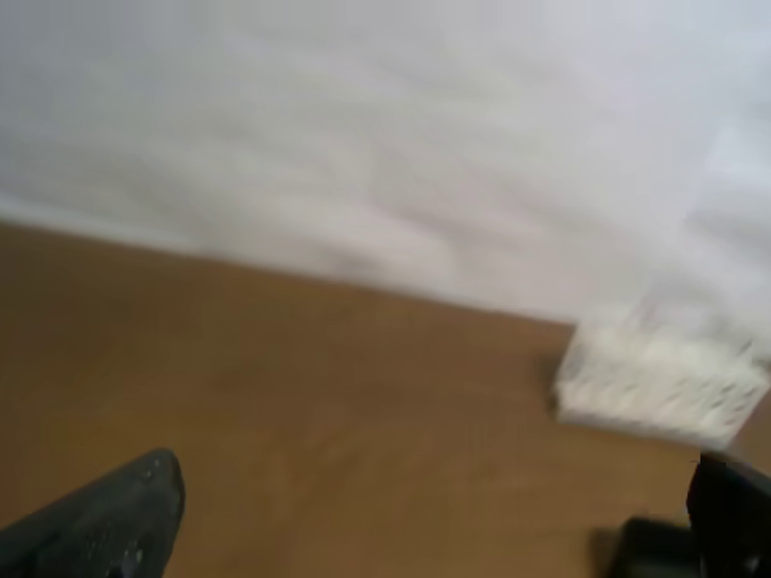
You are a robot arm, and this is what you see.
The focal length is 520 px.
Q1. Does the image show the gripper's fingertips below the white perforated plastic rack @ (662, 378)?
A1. Yes.

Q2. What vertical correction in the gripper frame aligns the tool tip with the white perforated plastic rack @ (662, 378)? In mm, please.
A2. For the arm to point straight at the white perforated plastic rack @ (662, 378), its up/down shift in the end effector's frame is 217 millimeters down.

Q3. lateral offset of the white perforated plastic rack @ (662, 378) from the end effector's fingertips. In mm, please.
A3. 194 millimeters to the right.

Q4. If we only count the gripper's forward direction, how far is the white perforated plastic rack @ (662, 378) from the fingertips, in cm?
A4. The white perforated plastic rack @ (662, 378) is 34.0 centimeters ahead.

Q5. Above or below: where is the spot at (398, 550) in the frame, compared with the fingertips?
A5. In the frame, the spot at (398, 550) is below the fingertips.

